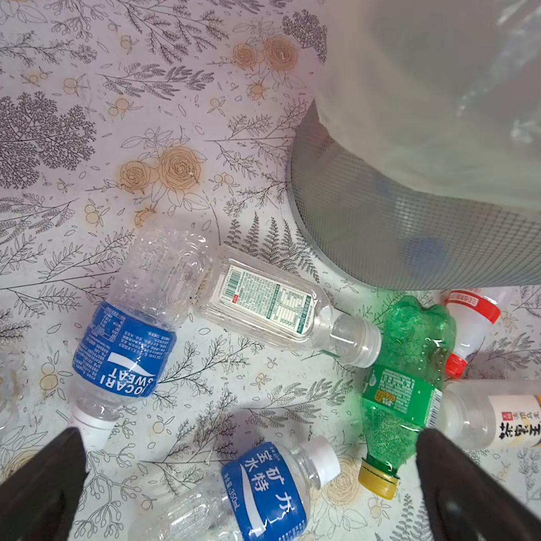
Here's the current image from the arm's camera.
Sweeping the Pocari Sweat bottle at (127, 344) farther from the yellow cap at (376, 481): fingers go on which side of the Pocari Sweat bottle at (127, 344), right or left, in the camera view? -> right
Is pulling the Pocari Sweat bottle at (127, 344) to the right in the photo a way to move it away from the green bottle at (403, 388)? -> no
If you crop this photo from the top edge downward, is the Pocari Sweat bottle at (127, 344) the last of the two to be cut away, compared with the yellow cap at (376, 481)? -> no
